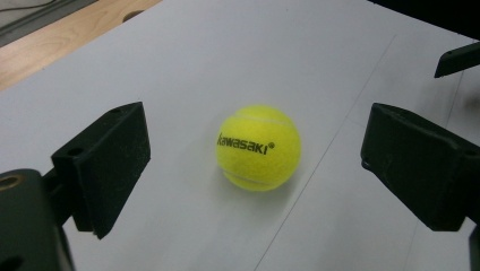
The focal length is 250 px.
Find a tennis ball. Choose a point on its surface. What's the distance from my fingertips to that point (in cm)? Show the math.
Where the fingertips would meet: pixel (250, 124), depth ≈ 10.8 cm
Tennis ball: pixel (258, 145), depth ≈ 16.4 cm
Forward = object depth - fingertip depth = 16.4 - 10.8 = 5.6 cm
Right of the fingertips ≈ 0.8 cm
Down from the fingertips ≈ 1.1 cm
Distance = sqrt(forward^2 + right^2 + down^2) = sqrt(5.6^2 + 0.8^2 + 1.1^2) = 5.8 cm
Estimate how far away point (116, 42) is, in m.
0.296
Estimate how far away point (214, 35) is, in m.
0.318
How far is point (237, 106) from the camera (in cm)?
25.7
